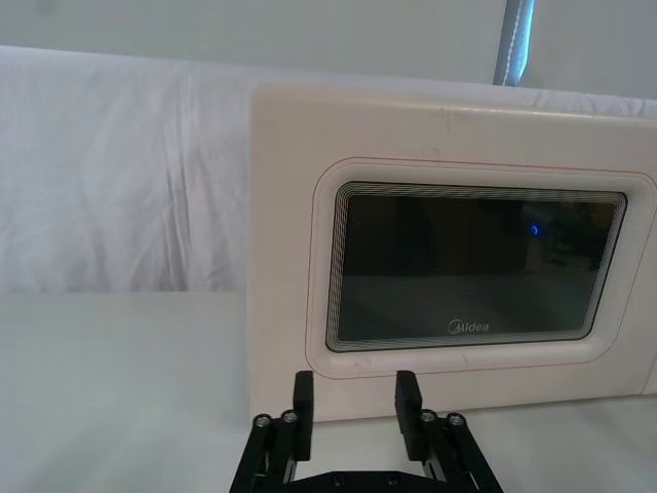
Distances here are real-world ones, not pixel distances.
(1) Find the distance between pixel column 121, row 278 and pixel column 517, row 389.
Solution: 54.3 centimetres
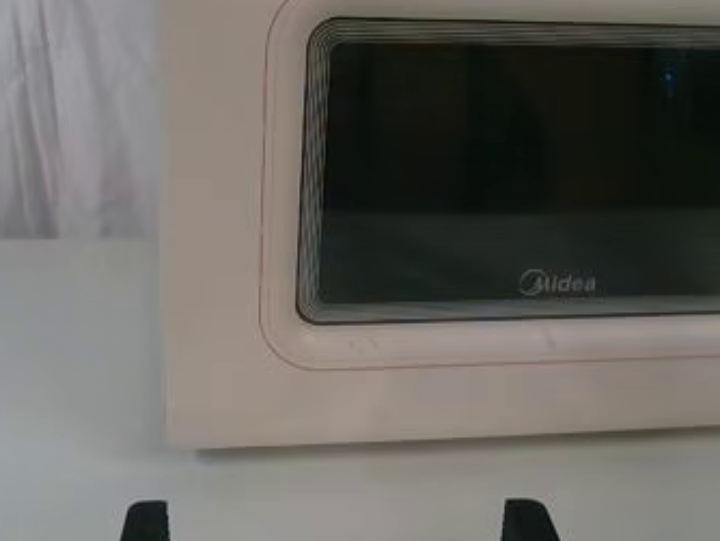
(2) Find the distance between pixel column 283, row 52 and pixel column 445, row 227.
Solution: 10.2 centimetres
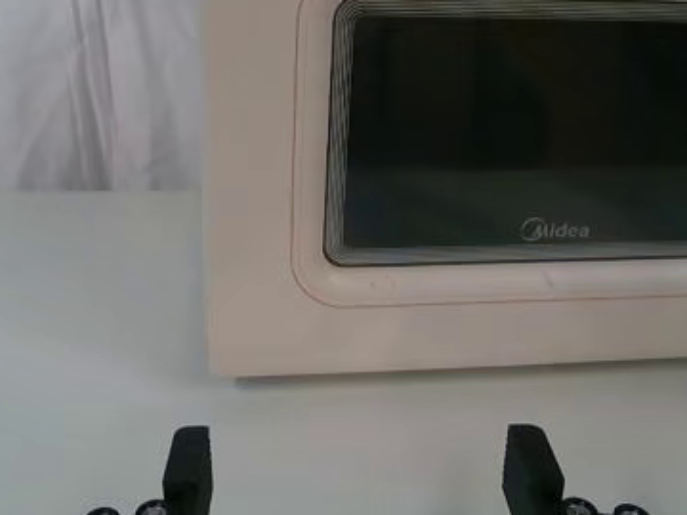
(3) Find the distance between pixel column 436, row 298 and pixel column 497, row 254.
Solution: 3.7 centimetres
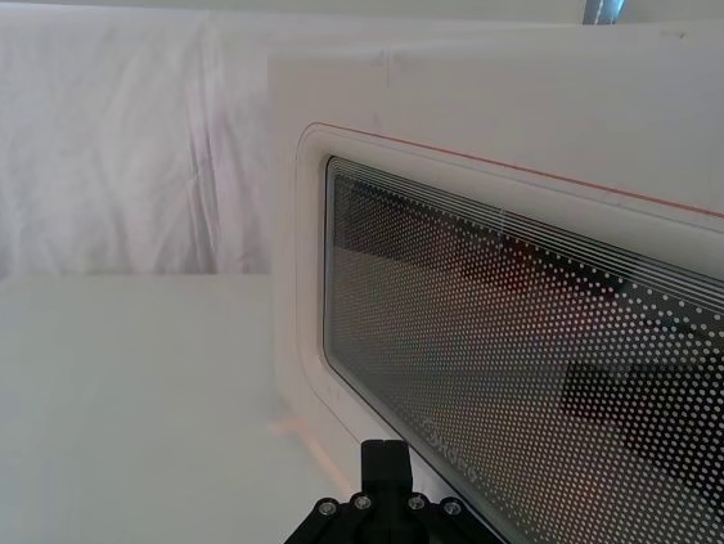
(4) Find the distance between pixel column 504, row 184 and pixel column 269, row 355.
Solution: 33.8 centimetres
